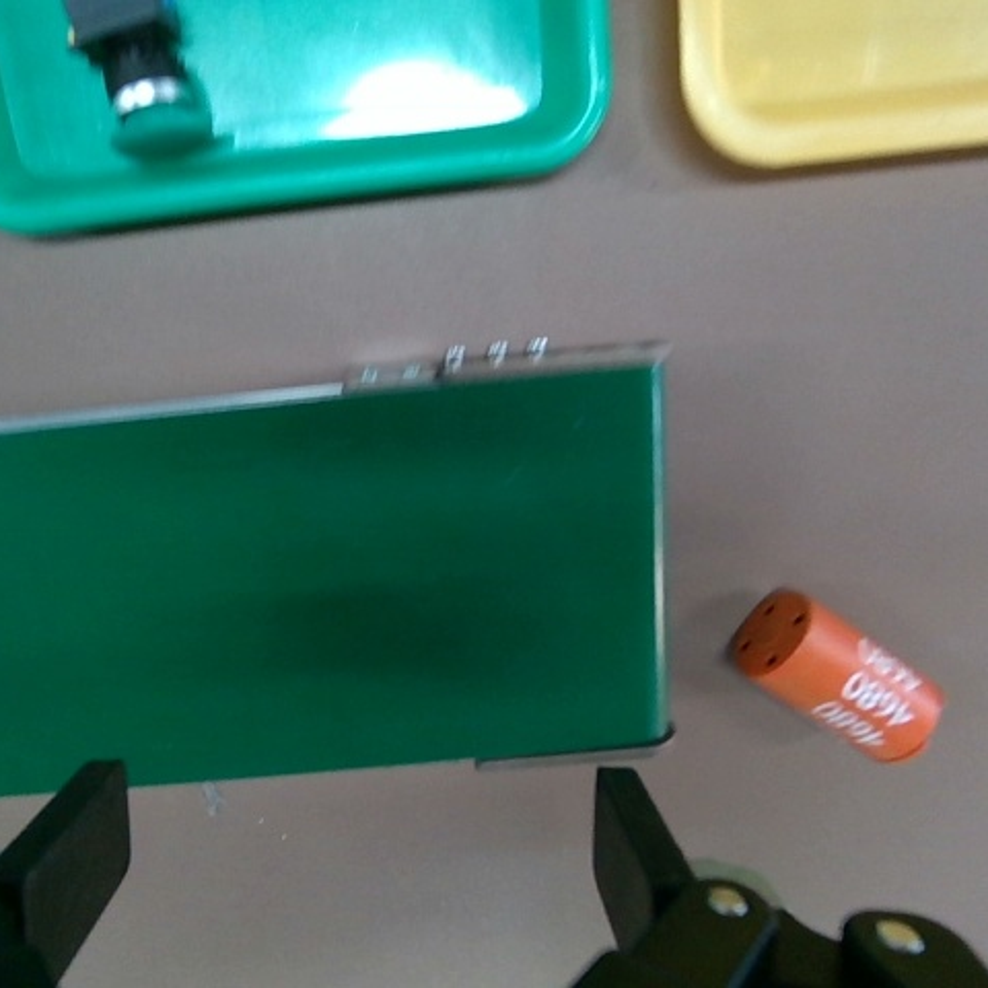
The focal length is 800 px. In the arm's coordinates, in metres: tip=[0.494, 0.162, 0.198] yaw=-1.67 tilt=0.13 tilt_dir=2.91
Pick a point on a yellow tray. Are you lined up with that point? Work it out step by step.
Yellow tray: pixel (789, 81)
Spot straight below the gripper: (393, 570)
Error right in the image ≈ 0.156 m
Error up in the image ≈ 0.177 m
Image right, in the arm's axes = (cos(yaw), sin(yaw)) = (cos(-1.67), sin(-1.67)) = (-0.099, -0.995)
Image up, in the arm's axes = (-sin(yaw), cos(yaw)) = (0.995, -0.099)
Move = error right × image right + error up × image up = 0.156 × (-0.099, -0.995) + 0.177 × (0.995, -0.099) = (0.161, -0.173) m
Target = tip + move = (0.494, 0.162) + (0.161, -0.173) = (0.655, -0.011) m
Length of the move = √(0.161² + (-0.173)²) = 0.236 m
Lined up (within 0.02 m)? 0.236 ≥ 0.02, so no
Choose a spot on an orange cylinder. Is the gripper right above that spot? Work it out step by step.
Orange cylinder: pixel (793, 647)
Spot straight below the gripper: (393, 570)
Error right in the image ≈ 0.168 m
Error up in the image ≈ -0.049 m
Image right, in the arm's axes = (cos(yaw), sin(yaw)) = (cos(-1.67), sin(-1.67)) = (-0.099, -0.995)
Image up, in the arm's axes = (-sin(yaw), cos(yaw)) = (0.995, -0.099)
Move = error right × image right + error up × image up = 0.168 × (-0.099, -0.995) + (-0.049) × (0.995, -0.099) = (-0.065, -0.162) m
Target = tip + move = (0.494, 0.162) + (-0.065, -0.162) = (0.429, 0.000) m
Length of the move = √((-0.065)² + (-0.162)²) = 0.175 m
Lined up (within 0.02 m)? 0.175 ≥ 0.02, so no
